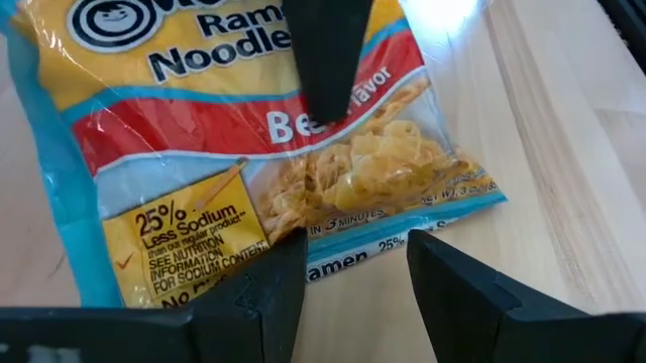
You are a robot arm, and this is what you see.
- How far off is the packet near (194, 164) from the fingertips in each gripper direction, in inches?
- 1.8 inches to the left, 1.2 inches up, 0.5 inches back
